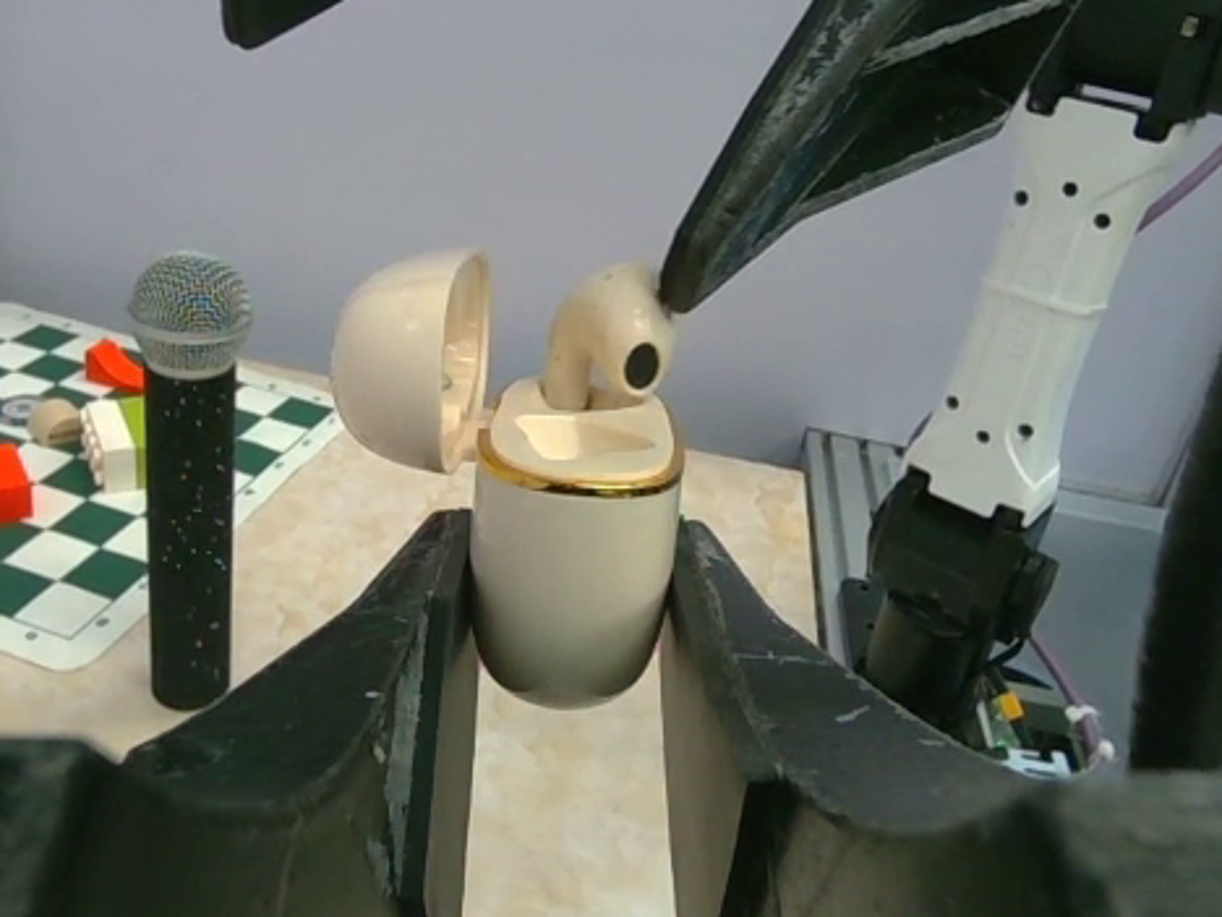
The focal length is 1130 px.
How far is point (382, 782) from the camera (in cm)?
7.6
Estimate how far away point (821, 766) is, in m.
0.07
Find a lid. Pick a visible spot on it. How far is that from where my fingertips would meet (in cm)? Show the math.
Where the fingertips would meet: pixel (563, 549), depth: about 14.9 cm
Lid: pixel (411, 343), depth: about 11.3 cm
Ahead = object depth - fingertip depth = 11.3 - 14.9 = -3.6 cm
Right of the fingertips: about -1.5 cm
Down from the fingertips: about -2.5 cm
Distance = sqrt(ahead^2 + right^2 + down^2) = sqrt((-3.6)^2 + (-1.5)^2 + (-2.5)^2) = 4.6 cm
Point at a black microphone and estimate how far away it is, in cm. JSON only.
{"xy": [189, 299], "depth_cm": 46.4}
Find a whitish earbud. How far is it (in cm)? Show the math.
Pixel: (612, 338)
Edge pixels: (549, 337), (672, 337)
Span in pixels = 672 - 549 = 123 px
Real span: about 1.4 cm
Distance = focal length * real span / span in pixels = 1130 * 1.4 / 123 = 12.9 cm
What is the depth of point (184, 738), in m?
0.08
